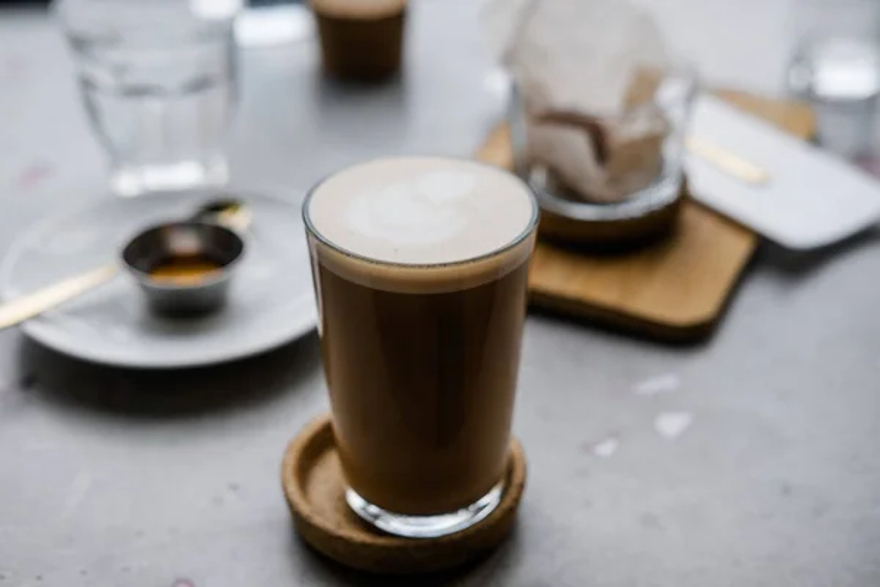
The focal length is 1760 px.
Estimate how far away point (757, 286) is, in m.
0.85
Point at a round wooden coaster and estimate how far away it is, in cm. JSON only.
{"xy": [358, 536], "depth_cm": 66.5}
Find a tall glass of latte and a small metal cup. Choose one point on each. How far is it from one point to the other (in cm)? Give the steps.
Tall glass of latte: pixel (421, 333), depth ≈ 62.7 cm
Small metal cup: pixel (184, 247), depth ≈ 81.6 cm
Difference in the image plane ≈ 11.7 cm
Depth difference = 81.6 - 62.7 = 18.9 cm
Total distance = sqrt(difference in the image plane^2 + depth difference^2) = sqrt(11.7^2 + 18.9^2) = 22.2 cm
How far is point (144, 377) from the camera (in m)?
0.77
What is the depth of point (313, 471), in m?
0.71
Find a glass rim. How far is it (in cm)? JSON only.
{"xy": [423, 266], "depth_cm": 61.2}
